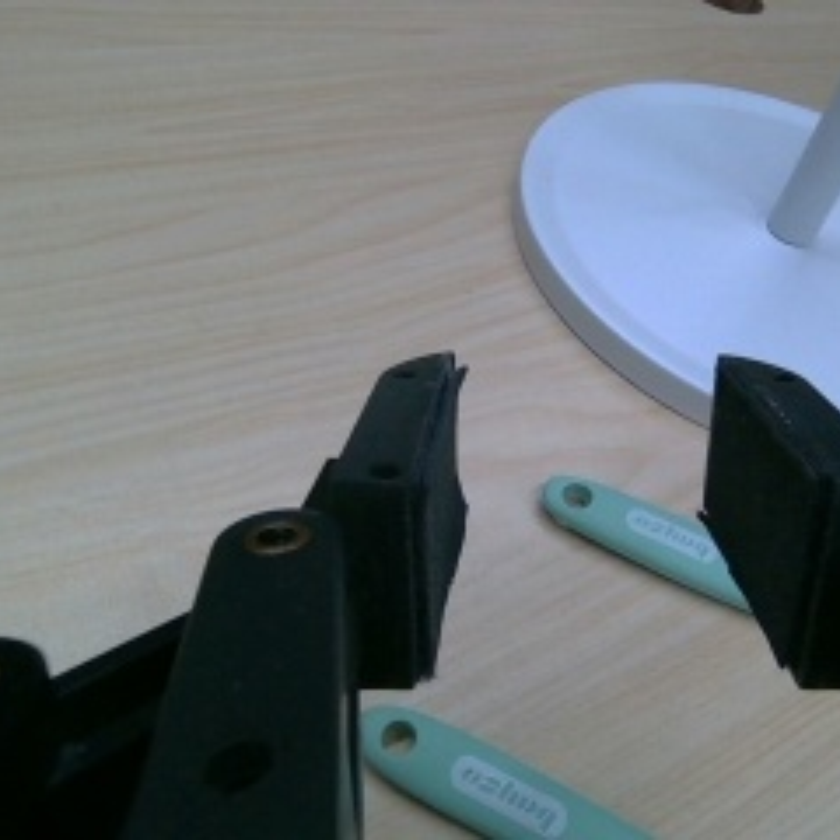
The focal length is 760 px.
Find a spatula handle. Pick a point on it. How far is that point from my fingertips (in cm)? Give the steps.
Where the fingertips would meet: at (603, 433), depth ≈ 11.2 cm
Spatula handle: at (642, 533), depth ≈ 19.4 cm
Forward = object depth - fingertip depth = 19.4 - 11.2 = 8.2 cm
Right of the fingertips ≈ 1.7 cm
Down from the fingertips ≈ 2.7 cm
Straight-line distance = sqrt(forward^2 + right^2 + down^2) = sqrt(8.2^2 + 1.7^2 + 2.7^2) = 8.8 cm
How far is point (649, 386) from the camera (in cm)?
23.4
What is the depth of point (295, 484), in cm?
19.1
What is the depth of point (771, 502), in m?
0.09
